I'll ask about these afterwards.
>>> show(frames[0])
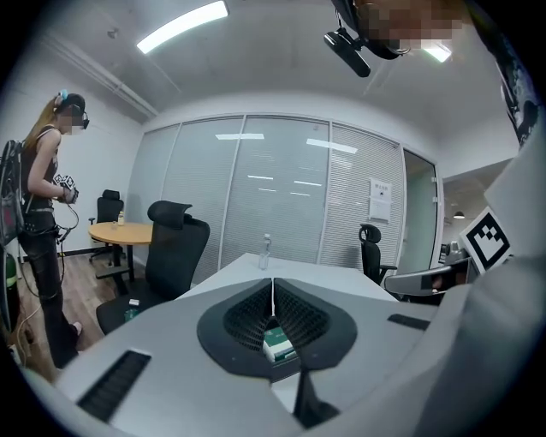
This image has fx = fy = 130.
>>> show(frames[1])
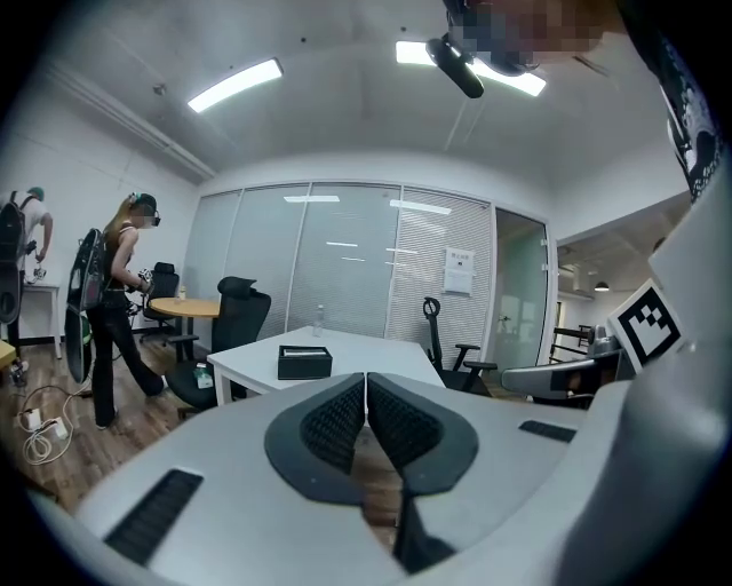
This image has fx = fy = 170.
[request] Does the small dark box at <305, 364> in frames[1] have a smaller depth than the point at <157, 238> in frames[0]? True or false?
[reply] true
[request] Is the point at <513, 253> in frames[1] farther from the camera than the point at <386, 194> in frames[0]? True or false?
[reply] true
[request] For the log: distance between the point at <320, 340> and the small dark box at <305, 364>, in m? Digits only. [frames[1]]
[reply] 0.56
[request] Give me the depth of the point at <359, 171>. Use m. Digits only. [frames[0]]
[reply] 1.30
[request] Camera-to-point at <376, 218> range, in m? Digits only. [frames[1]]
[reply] 1.78
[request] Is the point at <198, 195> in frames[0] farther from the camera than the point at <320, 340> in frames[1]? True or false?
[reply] true
